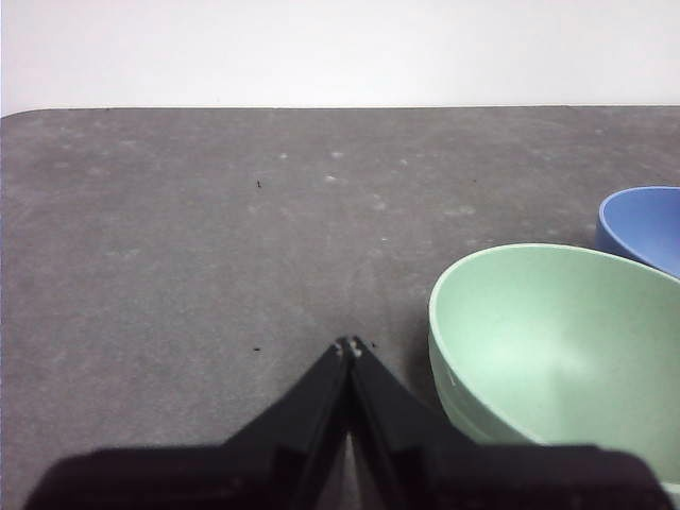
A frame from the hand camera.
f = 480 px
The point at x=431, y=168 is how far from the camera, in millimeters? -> I'd say 580 mm.
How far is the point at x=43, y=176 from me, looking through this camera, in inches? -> About 20.3 in from the camera.
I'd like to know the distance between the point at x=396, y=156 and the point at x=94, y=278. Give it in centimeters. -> Somewhere around 38.0 cm.
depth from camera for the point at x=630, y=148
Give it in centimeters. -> Somewhere near 65.9 cm.
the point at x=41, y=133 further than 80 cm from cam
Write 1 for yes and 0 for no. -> 0
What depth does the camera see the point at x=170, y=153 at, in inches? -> About 23.2 in from the camera.
